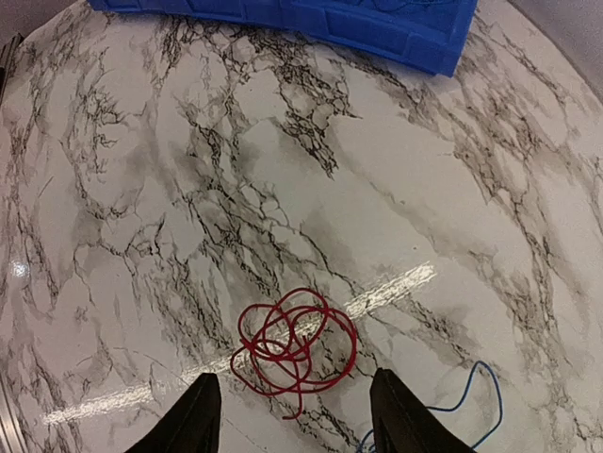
**Question:** Left or right of the claw is the blue plastic bin seen at (419, 33)? Answer in a sentence.
**Answer:** Compared with the jaws, the blue plastic bin seen at (419, 33) is off to the right.

**Question:** How far does the hand need to go straight ahead to be even with the blue plastic bin seen at (419, 33)? Give it in cm. No need to be exact. Answer in a sentence.
**Answer:** Along where the gripper points, the separation between its tips and the blue plastic bin seen at (419, 33) is 18 cm.

**Question:** In this wrist-cam shot, should you move up or down to point straight at the blue plastic bin seen at (419, 33)? Answer in a sentence.
**Answer:** For the jaws to point directly at the blue plastic bin seen at (419, 33), the camera frame direction is up.

